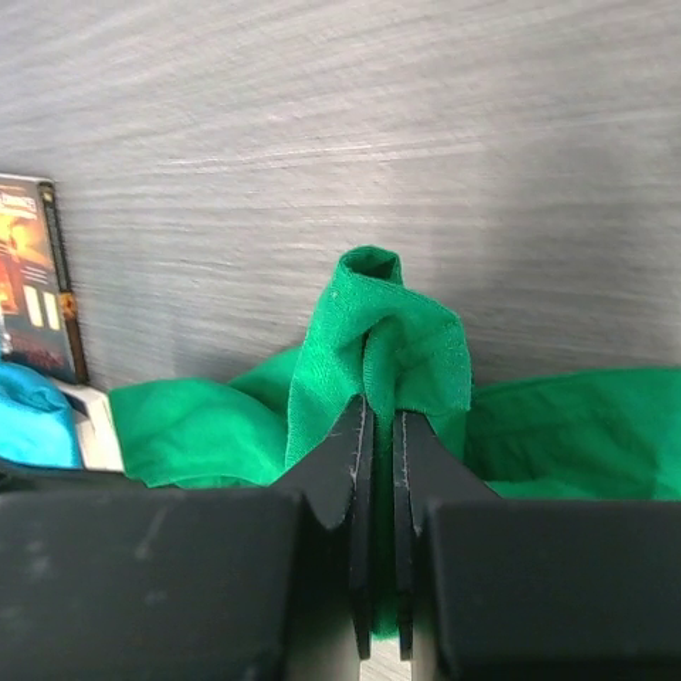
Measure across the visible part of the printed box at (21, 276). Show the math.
Real size: about 19.6 cm
Edge pixels: (1, 175), (40, 371)
Apparent size = sqrt((40 - 1)^2 + (371 - 175)^2) = 200 px
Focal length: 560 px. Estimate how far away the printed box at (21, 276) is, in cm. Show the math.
Distance = focal length * real size / apparent size = 560 * 19.6 / 200 = 54.9 cm
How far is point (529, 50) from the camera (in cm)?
23.0
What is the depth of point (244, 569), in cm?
3.8
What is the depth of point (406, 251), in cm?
29.4
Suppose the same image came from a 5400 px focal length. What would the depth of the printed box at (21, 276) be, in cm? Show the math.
Distance = focal length * real size / apparent size = 5400 * 19.6 / 200 = 529.2 cm
